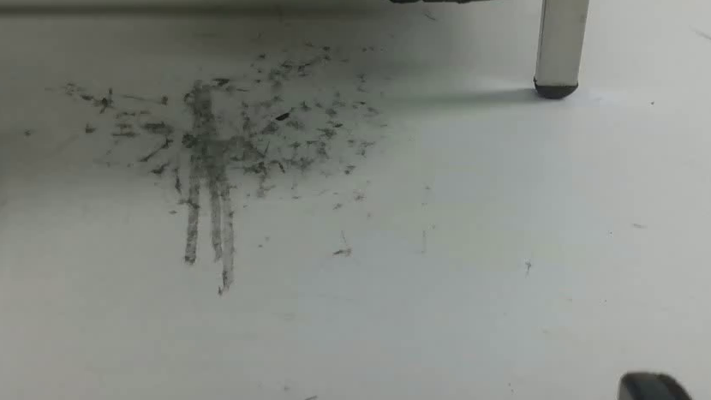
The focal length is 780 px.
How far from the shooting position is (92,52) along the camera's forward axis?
44.6cm

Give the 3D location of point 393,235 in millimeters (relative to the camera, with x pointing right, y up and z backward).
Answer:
(16, -15, -322)

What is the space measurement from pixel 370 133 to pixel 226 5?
0.159 m

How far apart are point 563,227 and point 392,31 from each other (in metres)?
0.185

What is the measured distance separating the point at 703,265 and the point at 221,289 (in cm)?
19.0

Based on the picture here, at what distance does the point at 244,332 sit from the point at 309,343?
0.081 ft

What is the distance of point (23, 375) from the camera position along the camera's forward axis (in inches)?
10.87

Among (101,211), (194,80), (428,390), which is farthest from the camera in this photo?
(194,80)

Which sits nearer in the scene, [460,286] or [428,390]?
[428,390]

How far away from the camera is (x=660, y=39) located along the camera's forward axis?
43.5cm

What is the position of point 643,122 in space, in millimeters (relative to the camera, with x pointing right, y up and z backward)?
(141, 39, -375)

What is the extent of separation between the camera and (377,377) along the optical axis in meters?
0.266

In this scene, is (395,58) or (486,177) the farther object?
(395,58)

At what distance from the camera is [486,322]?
282mm

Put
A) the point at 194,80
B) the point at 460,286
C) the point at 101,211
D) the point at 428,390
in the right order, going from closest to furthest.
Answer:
1. the point at 428,390
2. the point at 460,286
3. the point at 101,211
4. the point at 194,80

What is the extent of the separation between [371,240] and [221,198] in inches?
2.81

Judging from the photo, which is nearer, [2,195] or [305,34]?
[2,195]

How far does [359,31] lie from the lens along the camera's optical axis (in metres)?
0.456

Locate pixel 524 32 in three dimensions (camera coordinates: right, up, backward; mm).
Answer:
(97, 97, -448)

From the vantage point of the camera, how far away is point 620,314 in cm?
28.1

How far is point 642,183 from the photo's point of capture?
338mm

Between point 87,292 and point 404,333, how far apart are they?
4.81 inches

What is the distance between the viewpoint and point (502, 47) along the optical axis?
1.429 feet
